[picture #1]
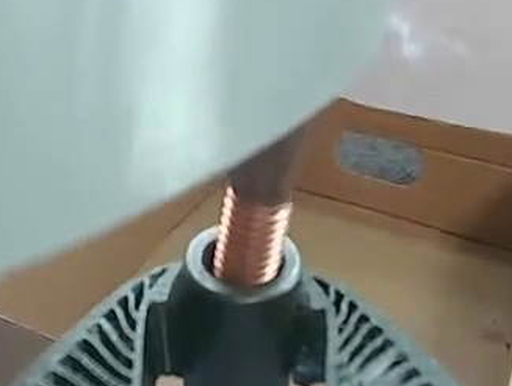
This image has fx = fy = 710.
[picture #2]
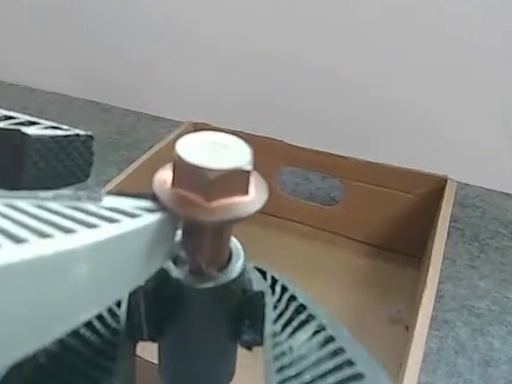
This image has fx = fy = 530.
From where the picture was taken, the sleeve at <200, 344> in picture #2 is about 4.5 inches away.
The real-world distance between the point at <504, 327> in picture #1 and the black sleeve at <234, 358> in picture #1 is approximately 9.4 inches.
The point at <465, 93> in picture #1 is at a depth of 17.3 inches.
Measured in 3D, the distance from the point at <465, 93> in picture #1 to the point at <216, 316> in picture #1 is 14.5 inches.
